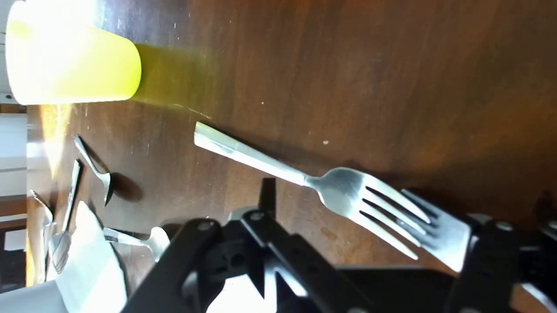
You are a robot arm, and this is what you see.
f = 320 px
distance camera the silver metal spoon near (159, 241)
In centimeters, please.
29.3 cm
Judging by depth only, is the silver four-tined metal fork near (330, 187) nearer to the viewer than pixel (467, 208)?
No
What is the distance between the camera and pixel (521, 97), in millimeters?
127 mm
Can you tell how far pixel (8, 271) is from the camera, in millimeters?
1420 mm
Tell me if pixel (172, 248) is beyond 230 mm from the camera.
No
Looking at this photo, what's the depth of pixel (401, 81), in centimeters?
15.5 cm
